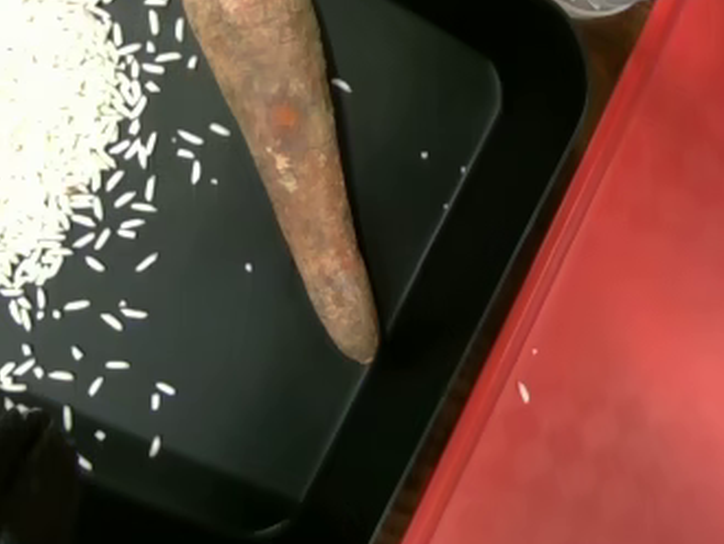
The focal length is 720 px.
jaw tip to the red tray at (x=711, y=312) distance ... 18.2 cm
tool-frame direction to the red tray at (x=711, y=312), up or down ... down
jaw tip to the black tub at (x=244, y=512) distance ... 14.2 cm
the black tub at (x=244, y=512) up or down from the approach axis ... down
